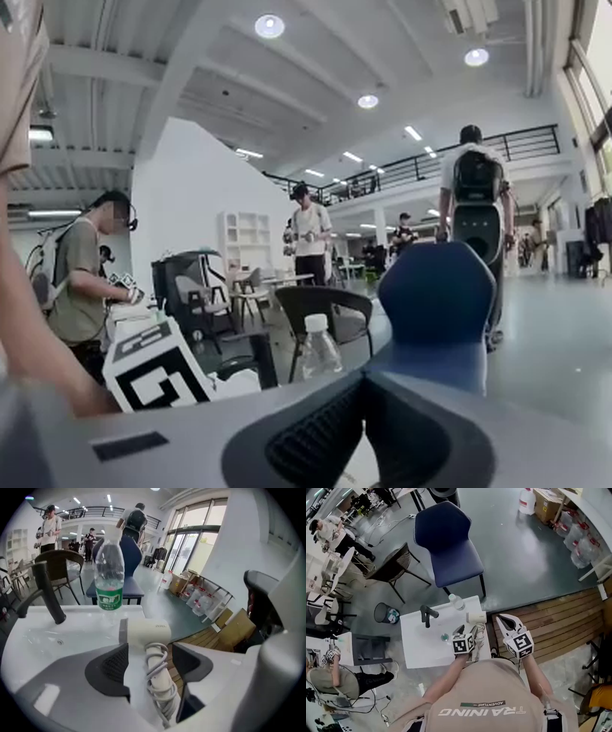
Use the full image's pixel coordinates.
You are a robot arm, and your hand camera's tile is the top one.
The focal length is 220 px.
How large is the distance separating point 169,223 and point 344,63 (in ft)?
19.110

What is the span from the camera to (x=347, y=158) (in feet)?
26.208

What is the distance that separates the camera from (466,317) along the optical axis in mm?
632

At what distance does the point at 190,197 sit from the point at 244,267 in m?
1.591

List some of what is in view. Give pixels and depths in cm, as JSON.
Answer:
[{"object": "blue chair", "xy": [436, 302], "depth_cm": 71.0}]

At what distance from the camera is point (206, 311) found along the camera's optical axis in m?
2.157

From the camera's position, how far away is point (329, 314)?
3.421 ft

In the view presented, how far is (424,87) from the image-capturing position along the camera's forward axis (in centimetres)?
530.0

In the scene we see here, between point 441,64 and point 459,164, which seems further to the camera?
point 441,64

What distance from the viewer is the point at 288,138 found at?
883.7 cm

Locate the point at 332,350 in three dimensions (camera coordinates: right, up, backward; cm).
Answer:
(3.4, -16.1, -31.7)

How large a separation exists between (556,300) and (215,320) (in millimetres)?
4369

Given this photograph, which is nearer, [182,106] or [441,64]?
[441,64]

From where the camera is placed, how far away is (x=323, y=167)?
8.485 metres

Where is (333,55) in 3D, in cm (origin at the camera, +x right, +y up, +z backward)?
(43.6, 503.6, -510.1)

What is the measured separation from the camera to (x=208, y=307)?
2.207 m

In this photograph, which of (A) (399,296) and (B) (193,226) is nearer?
(A) (399,296)

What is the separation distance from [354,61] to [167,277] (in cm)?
657.7
